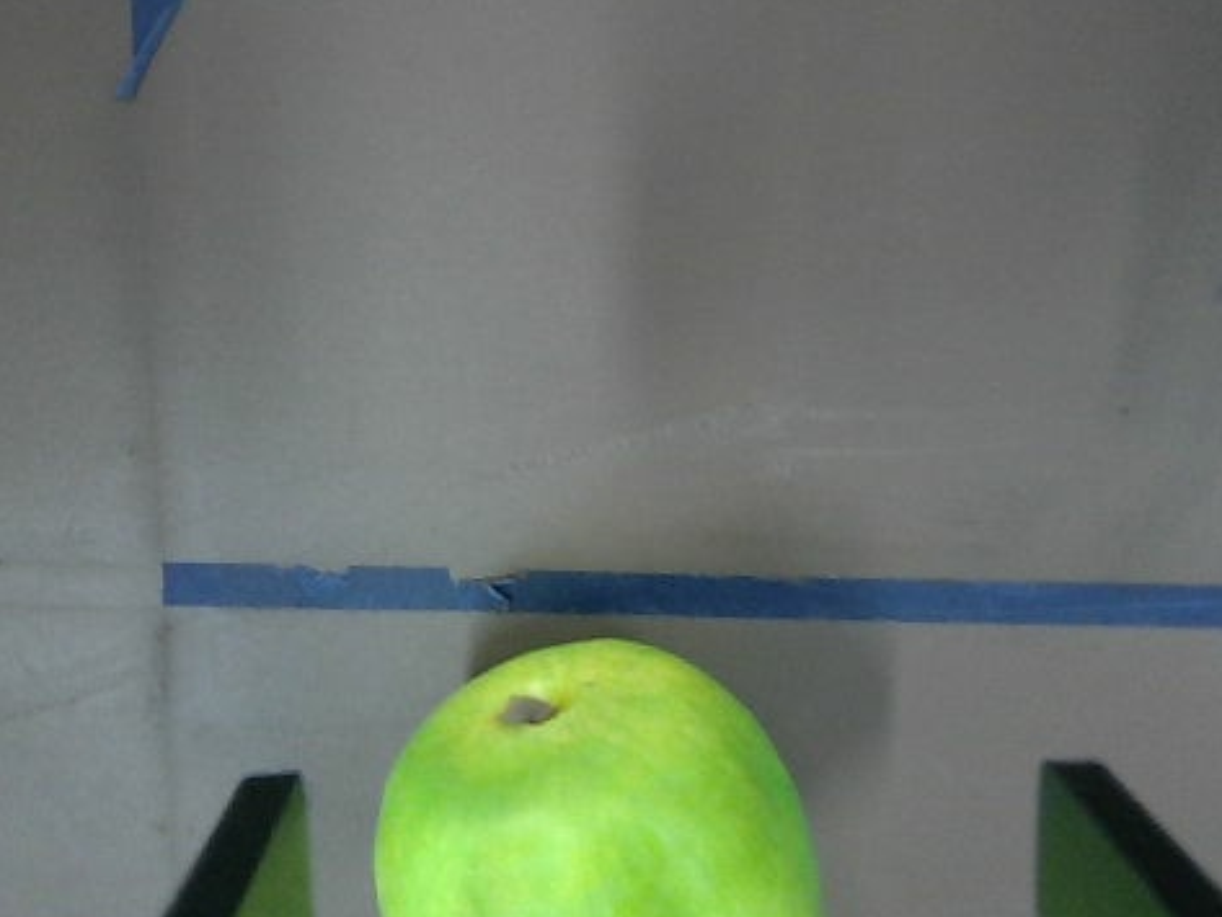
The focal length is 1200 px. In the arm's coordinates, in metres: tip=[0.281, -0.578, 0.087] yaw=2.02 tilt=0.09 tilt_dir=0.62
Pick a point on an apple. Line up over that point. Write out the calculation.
Apple: pixel (590, 820)
Spot straight below the gripper: (626, 552)
Error right in the picture ≈ -0.009 m
Error up in the picture ≈ -0.024 m
Picture right, in the arm's axes = (cos(yaw), sin(yaw)) = (cos(2.02), sin(2.02)) = (-0.434, 0.901)
Picture up, in the arm's axes = (-sin(yaw), cos(yaw)) = (-0.901, -0.434)
Move = error right * picture right + error up * picture up = -0.009 * (-0.434, 0.901) + (-0.024) * (-0.901, -0.434) = (0.026, 0.002) m
Goal = tip + move = (0.281, -0.578) + (0.026, 0.002) = (0.307, -0.576) m
Length of the move = sqrt(0.026^2 + 0.002^2) = 0.026 m
Already lined up (within 0.02 m)? 0.026 >= 0.02, so no
